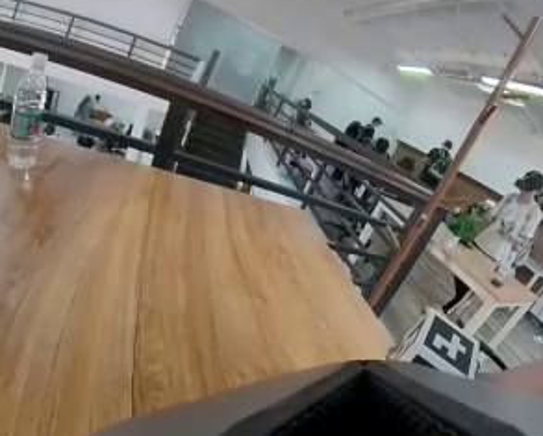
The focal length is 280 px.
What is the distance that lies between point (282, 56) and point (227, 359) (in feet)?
19.66

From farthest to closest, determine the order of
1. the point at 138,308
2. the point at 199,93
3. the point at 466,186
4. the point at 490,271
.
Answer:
the point at 466,186 > the point at 490,271 > the point at 199,93 > the point at 138,308

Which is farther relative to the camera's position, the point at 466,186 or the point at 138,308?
the point at 466,186

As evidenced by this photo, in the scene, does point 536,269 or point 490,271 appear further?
point 536,269

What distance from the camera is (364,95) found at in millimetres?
5660

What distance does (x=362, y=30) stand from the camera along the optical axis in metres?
4.87

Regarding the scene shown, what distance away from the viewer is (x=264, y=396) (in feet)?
0.27

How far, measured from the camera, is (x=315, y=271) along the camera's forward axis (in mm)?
664

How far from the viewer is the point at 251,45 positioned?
5115mm

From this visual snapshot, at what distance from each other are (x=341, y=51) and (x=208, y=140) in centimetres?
314.4

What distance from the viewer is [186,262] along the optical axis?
1.755ft

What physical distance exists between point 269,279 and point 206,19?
5.75 meters

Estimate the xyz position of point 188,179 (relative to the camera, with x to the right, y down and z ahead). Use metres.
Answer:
(-0.244, -0.112, 0.844)

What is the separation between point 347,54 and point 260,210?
5626mm

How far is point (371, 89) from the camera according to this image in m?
5.52

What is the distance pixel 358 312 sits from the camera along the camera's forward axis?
1.890 ft

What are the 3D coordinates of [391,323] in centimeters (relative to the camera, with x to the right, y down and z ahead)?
(88.2, 82.5, 191.2)

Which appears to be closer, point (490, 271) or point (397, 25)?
point (490, 271)

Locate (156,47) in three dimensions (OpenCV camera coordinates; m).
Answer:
(-2.142, -2.898, 4.616)

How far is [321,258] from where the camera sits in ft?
2.39

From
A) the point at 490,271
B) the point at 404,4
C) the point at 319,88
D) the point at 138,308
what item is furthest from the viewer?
the point at 319,88

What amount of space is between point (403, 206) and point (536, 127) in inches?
137.48

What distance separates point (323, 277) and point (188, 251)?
0.31 metres
